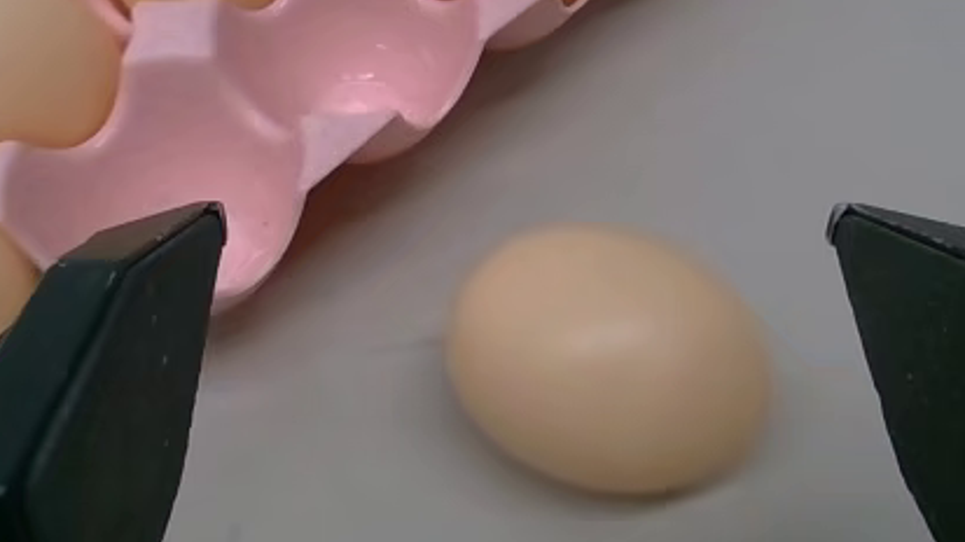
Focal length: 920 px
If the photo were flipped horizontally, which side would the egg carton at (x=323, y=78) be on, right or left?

right

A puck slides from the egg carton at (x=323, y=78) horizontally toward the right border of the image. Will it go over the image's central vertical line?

yes

